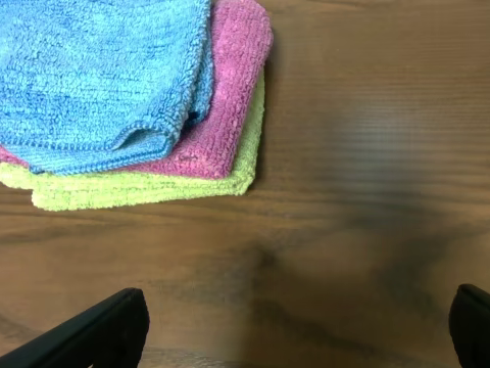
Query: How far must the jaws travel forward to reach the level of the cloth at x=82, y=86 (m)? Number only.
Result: 0.109
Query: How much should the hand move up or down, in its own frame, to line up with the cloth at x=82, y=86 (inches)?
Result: up by 1.7
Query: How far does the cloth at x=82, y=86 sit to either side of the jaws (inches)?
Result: left by 4.4
